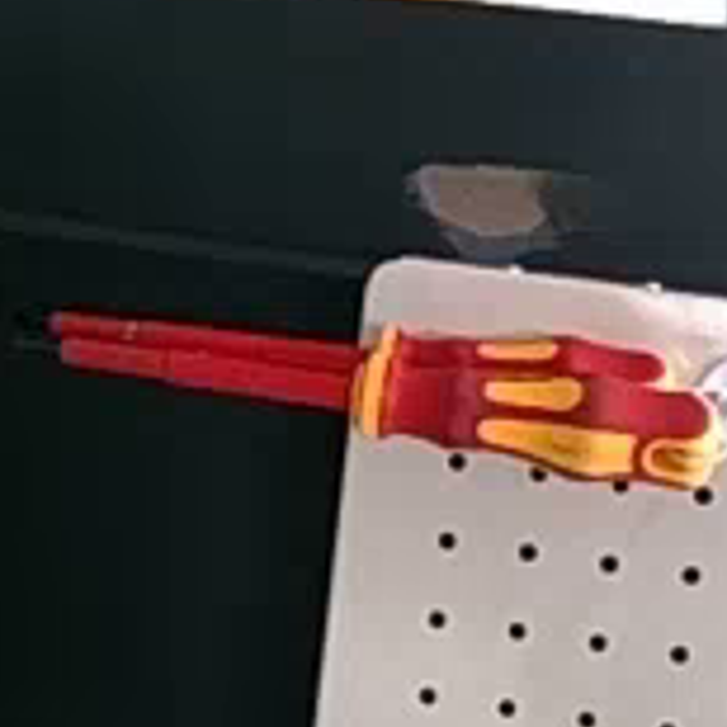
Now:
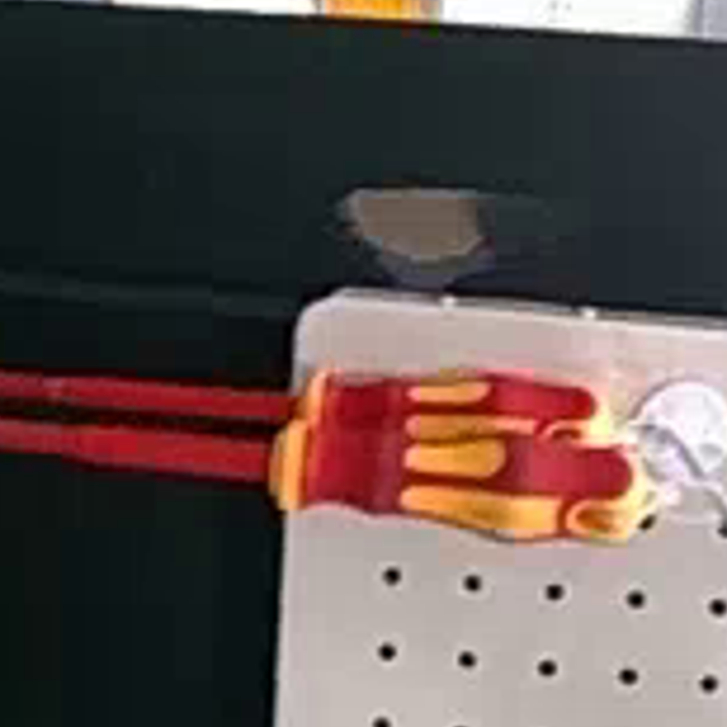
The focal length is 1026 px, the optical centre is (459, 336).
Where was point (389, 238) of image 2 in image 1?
[456, 213]
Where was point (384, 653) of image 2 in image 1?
[434, 621]
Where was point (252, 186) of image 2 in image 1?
[324, 157]
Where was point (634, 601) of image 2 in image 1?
[690, 578]
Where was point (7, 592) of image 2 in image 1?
[51, 554]
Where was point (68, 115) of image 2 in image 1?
[148, 82]
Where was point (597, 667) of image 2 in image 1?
[648, 646]
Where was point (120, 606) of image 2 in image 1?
[164, 573]
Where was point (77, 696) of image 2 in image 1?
[114, 664]
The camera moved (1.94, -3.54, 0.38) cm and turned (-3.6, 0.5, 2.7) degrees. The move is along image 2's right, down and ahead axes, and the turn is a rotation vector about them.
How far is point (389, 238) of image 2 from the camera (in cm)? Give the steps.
Match in image 1: (456, 213)
Lens distortion: small
Without the rotation = (456, 213) rotated by (3.6, -0.5, -2.7) degrees = (440, 148)
Disparity in y = 148 - 238 = -90 px
Pixels from centre = 148 - 336 = -188 px
Depth = (focal length × move down - pixels from centre × move ahead) / disparity = (1026 × (-3.54) - (-188) × 0.38) / (-90) = (-3632.04 - (-71.44)) / (-90) = -3560.6 / (-90) = 39.6 cm
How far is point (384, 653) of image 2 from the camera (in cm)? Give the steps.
Match in image 1: (434, 621)
Lens distortion: small
Without the rotation = (434, 621) rotated by (3.6, -0.5, -2.7) degrees = (437, 554)
Disparity in y = 554 - 653 = -99 px
Pixels from centre = 554 - 336 = 218 px
Depth = (focal length × move down - pixels from centre × move ahead) / disparity = (1026 × (-3.54) - 218 × 0.38) / (-99) = (-3632.04 - 82.84) / (-99) = -3714.88 / (-99) = 37.5 cm
